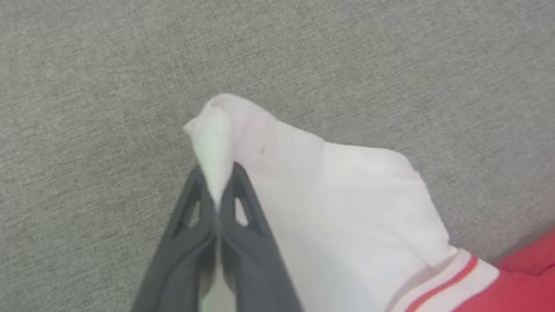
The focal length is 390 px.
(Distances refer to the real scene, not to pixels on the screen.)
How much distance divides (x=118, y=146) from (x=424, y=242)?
13.8 cm

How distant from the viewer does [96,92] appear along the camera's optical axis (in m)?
0.170

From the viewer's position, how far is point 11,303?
5.67 inches

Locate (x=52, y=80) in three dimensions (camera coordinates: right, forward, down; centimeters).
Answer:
(-10.3, 16.9, -3.5)

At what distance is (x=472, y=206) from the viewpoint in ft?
0.606

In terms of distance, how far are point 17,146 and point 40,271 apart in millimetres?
55

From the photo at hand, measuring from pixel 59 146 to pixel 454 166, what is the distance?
17.7 cm

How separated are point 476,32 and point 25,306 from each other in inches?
9.59

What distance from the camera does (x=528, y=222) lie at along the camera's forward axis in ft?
0.617

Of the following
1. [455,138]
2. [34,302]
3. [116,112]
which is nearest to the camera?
[34,302]

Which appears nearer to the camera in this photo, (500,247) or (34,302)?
(34,302)

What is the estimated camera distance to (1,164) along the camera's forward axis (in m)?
0.156

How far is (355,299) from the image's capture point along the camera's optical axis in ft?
0.537

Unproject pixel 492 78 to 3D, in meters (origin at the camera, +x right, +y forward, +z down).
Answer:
(0.105, 0.202, -0.038)

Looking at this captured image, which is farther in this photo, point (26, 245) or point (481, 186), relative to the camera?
point (481, 186)

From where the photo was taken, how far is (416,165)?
0.605 feet

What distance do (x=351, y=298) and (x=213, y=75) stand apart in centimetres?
11.3

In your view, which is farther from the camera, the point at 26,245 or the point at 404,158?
the point at 404,158

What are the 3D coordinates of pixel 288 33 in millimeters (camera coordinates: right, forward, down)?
(5, 192, -60)

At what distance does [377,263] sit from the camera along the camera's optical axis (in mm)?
168

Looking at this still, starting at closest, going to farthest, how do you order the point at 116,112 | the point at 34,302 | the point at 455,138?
the point at 34,302 < the point at 116,112 < the point at 455,138

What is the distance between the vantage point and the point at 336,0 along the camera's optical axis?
0.660ft

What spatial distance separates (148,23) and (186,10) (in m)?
0.020
